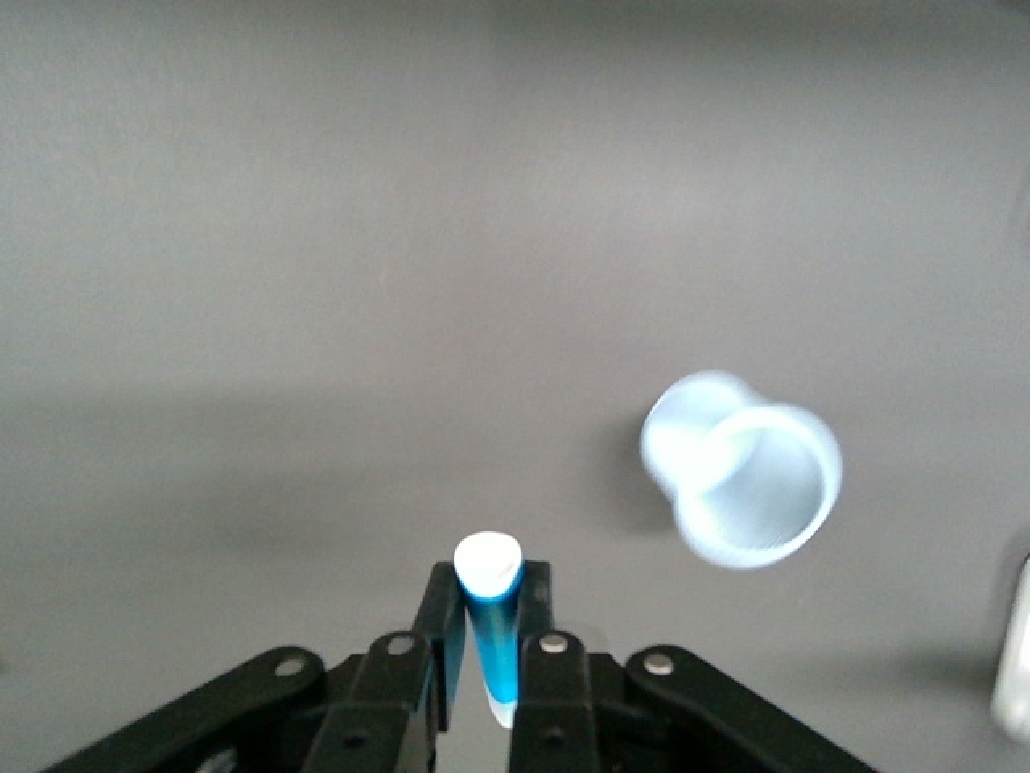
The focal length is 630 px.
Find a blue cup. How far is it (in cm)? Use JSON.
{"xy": [741, 467], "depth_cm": 42.9}
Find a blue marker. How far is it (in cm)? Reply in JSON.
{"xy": [491, 620], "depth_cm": 14.7}
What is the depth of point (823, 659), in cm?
48.4
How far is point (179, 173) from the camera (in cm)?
37.2
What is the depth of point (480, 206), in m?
0.392
